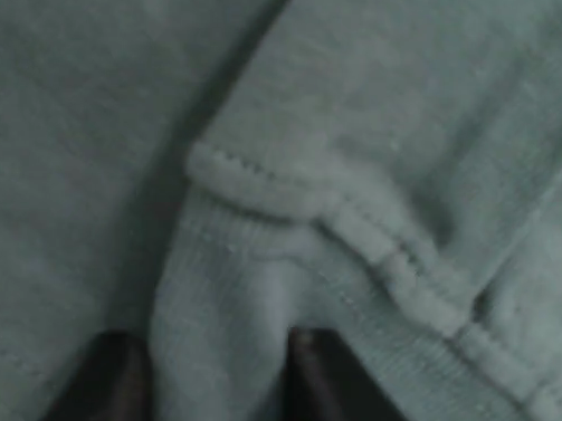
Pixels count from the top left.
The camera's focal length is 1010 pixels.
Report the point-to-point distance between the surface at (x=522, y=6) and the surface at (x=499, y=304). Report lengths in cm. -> About 3.6 centimetres.
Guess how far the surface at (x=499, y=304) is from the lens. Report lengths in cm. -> About 12.5 centimetres.
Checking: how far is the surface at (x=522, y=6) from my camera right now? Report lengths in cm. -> About 11.5 centimetres.
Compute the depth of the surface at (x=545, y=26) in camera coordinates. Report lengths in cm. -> About 11.6 centimetres.
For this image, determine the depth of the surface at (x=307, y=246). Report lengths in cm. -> About 11.6 centimetres.
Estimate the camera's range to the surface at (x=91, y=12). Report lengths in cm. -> About 10.4 centimetres.
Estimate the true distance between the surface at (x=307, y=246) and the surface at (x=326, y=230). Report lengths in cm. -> About 0.3 centimetres.
